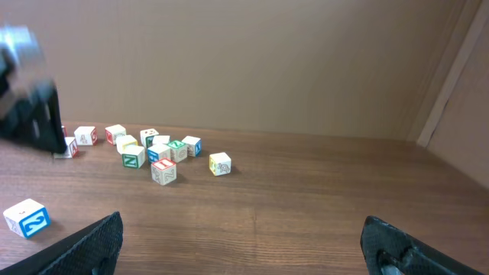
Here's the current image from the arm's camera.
Based on the image, is the pale cube @ (219,160) less than 26 millimetres across? Write 1 for yes and 0 for no. 0
is a 60 millimetres opening between the fingers wide enough for the football cube @ (163,167)? Write 1 for yes and 0 for no. 1
What 3D move in camera directions (left/right, up/down, forward/back) takes the pale cube @ (219,160) to the position of the football cube @ (163,167)? Left: 88 millimetres, down: 9 millimetres, back: 36 millimetres
